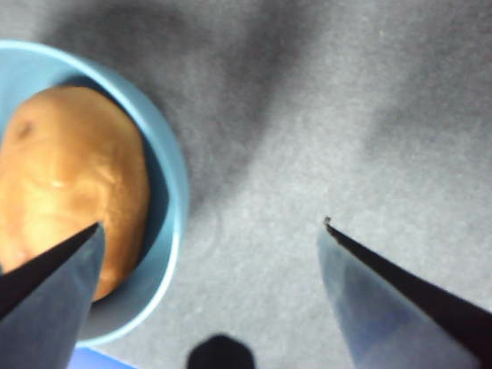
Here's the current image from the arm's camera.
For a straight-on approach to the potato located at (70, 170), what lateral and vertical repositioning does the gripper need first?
left 0.052 meters; up 0.016 meters

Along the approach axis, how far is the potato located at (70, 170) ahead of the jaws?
0.016 meters

